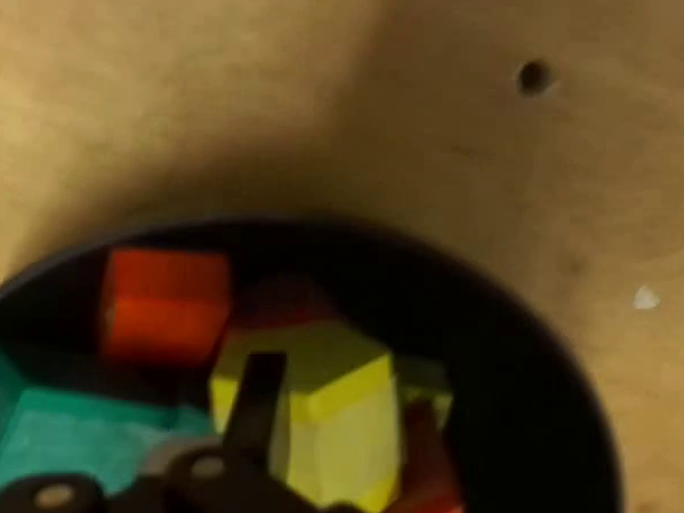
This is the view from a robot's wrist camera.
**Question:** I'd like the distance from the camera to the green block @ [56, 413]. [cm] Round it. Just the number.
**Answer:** 18

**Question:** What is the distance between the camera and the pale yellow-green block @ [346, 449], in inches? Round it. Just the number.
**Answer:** 7

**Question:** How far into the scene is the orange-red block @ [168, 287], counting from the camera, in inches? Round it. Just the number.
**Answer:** 8

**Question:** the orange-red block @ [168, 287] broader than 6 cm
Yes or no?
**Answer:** No.

